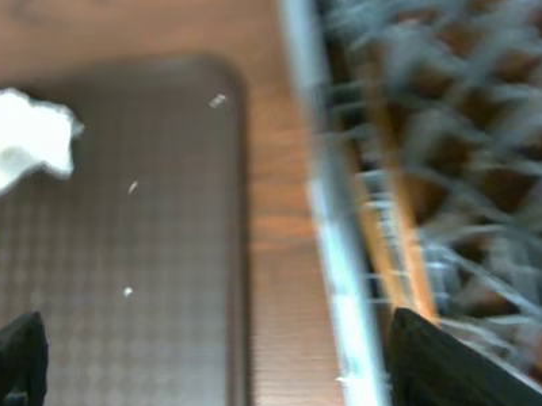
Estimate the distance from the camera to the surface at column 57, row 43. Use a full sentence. The camera is 0.380 m from the surface at column 57, row 43.
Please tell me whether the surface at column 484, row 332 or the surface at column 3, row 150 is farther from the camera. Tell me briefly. Looks like the surface at column 3, row 150.
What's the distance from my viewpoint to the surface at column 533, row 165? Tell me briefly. Depth: 0.298 m.
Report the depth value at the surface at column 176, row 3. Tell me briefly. It's 0.371 m away.
